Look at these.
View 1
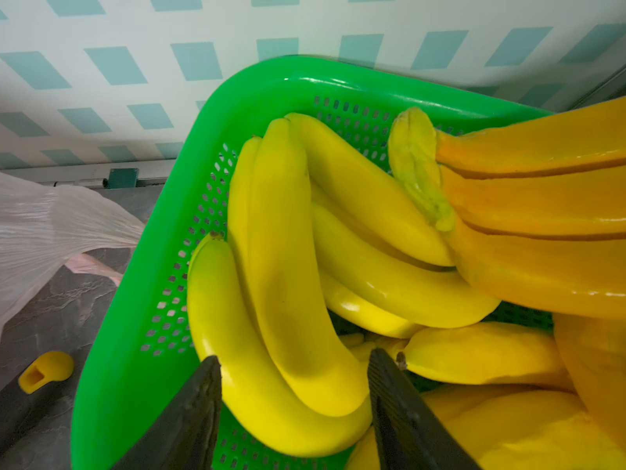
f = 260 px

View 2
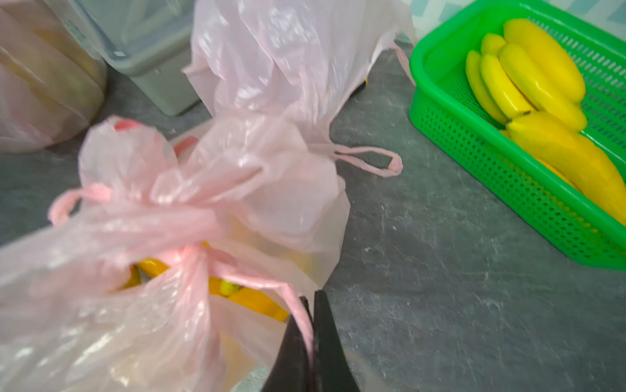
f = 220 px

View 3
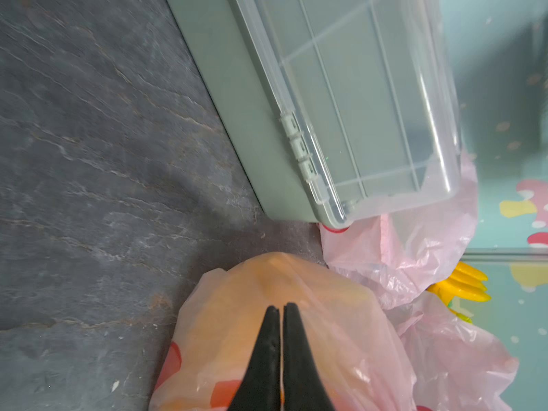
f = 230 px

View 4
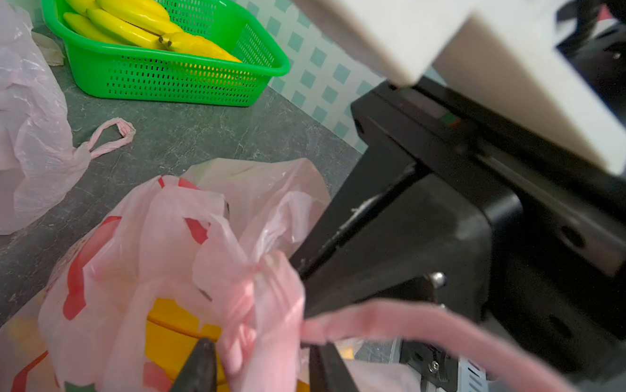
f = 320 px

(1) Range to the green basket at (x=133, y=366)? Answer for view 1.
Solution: 127 mm, roughly.
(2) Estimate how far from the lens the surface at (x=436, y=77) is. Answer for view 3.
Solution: It's about 157 mm away.
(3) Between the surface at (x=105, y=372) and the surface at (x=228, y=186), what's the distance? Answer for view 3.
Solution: Best guess: 187 mm.
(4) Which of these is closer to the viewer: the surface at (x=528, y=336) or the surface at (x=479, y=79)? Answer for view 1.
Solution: The surface at (x=528, y=336) is in front.
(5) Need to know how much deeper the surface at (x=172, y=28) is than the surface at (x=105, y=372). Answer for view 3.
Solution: 72 mm, approximately.
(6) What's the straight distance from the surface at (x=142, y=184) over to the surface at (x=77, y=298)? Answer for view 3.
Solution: 94 mm
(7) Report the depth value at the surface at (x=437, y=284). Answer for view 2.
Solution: Roughly 275 mm from the viewpoint.
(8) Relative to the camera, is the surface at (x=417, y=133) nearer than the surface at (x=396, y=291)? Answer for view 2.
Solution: No.
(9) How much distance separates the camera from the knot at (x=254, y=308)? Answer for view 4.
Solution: The depth is 86 mm.
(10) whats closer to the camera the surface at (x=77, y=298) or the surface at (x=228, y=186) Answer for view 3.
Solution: It looks like the surface at (x=77, y=298) is nearer.
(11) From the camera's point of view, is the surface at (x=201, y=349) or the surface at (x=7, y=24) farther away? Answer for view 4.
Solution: The surface at (x=7, y=24) sits farther back.
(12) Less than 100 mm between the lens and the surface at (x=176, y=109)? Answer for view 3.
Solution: No.
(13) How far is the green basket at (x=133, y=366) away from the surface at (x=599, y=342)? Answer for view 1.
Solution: Roughly 243 mm.
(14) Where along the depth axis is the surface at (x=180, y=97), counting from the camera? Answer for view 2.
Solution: Close to 341 mm.
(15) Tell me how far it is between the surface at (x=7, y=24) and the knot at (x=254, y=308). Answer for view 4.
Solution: Looks like 296 mm.
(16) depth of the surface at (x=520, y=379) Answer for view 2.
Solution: About 239 mm.
